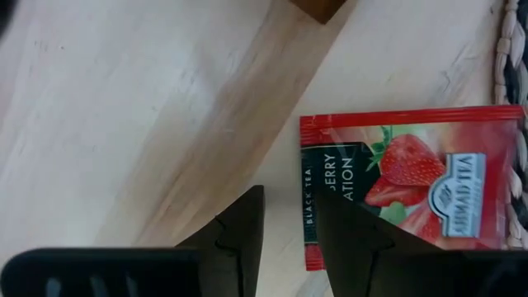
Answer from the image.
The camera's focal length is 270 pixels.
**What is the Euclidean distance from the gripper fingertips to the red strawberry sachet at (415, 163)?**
about 4.7 centimeters

